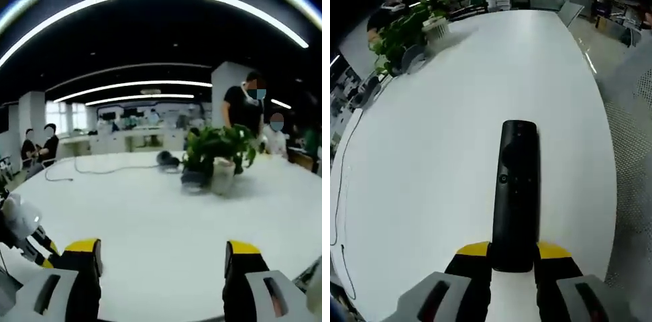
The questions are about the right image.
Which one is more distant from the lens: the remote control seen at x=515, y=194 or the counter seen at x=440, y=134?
The counter
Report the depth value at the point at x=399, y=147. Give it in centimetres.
21.2 cm
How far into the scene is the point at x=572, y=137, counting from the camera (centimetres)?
14.3 cm
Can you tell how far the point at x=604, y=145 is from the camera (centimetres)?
12.8 cm
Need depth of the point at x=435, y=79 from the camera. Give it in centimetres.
26.7 cm
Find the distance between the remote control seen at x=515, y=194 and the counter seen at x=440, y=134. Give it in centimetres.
13.9 cm
